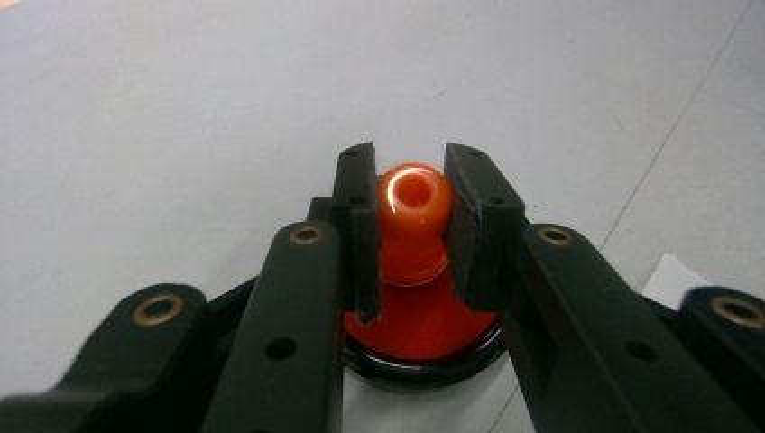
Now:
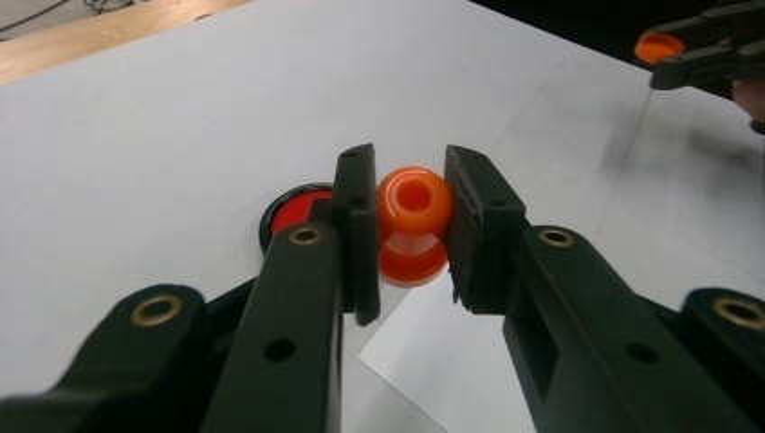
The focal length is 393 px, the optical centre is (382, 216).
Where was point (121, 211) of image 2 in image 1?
[86, 222]
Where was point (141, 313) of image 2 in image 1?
on the gripper
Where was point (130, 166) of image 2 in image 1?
[109, 144]
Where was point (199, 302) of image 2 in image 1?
on the gripper
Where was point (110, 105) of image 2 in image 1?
[93, 48]
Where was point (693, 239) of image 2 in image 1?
out of view
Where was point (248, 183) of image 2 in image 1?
[283, 168]
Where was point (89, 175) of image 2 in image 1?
[48, 160]
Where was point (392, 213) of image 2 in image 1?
moved
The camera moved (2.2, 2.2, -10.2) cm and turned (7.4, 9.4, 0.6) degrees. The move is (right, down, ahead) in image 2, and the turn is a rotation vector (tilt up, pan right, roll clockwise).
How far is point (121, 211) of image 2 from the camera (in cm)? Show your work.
Same point in image 1: (86, 222)
Lens distortion: small
Corrected for the turn = (86, 222) rotated by (-7.4, -9.4, -0.6) degrees = (-35, 282)
Disparity in x = -35 - 121 = -156 px
Pixels from centre = -35 - 382 = -417 px
Depth = (focal length * move right - pixels from centre * move ahead) / disparity = (393 * 2.2 - (-417) * (-10.2)) / (-156) = (864.6 - 4253.4) / (-156) = -3388.8 / (-156) = 21.7 cm
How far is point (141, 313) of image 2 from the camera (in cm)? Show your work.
Same point in image 1: it moves with the camera, so can't triangulate
Estimated depth ~ 5.7 cm
